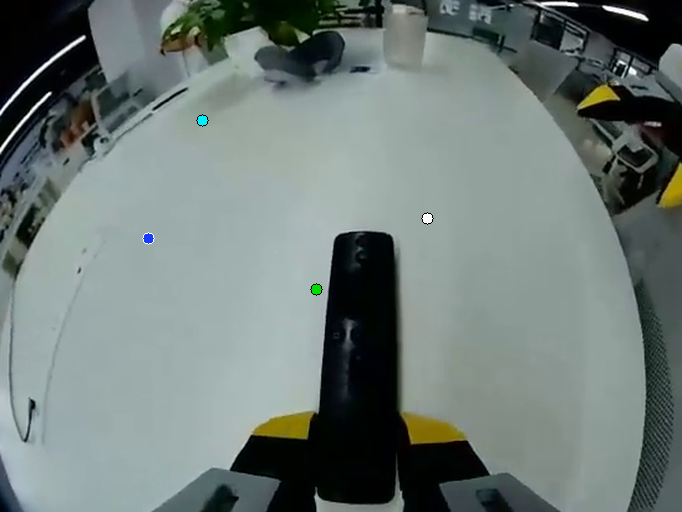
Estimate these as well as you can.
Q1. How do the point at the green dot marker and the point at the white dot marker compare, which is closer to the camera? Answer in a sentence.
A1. Of the point at the green dot marker and the point at the white dot marker, the shallower in depth is the point at the green dot marker.

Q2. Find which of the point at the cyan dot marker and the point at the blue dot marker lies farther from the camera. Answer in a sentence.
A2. Ranking the point at the cyan dot marker and the point at the blue dot marker by depth, the farther comes out as the point at the cyan dot marker.

